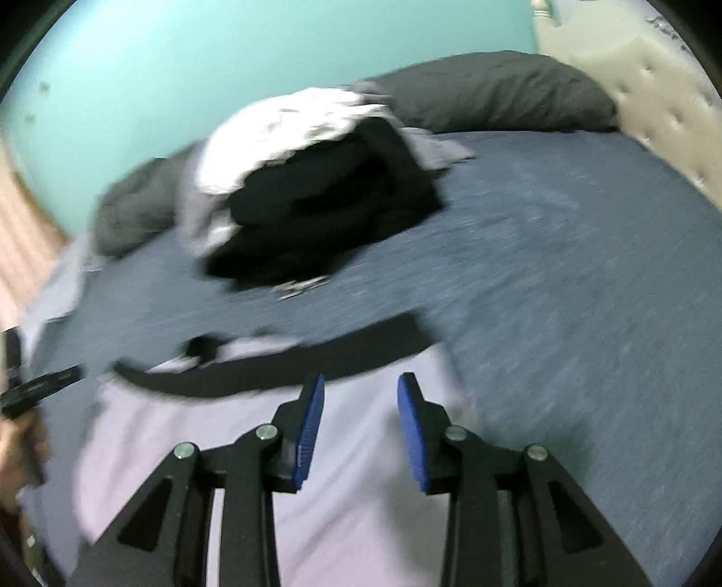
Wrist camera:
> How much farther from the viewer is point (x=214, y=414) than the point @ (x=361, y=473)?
6.8cm
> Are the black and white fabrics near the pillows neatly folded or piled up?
Piled up loosely
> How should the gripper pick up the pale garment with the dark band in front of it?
Pinch the dark band along its top edge and lift slowly so the soft fabric hangs down freely.
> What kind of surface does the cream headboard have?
Padded and button-tufted
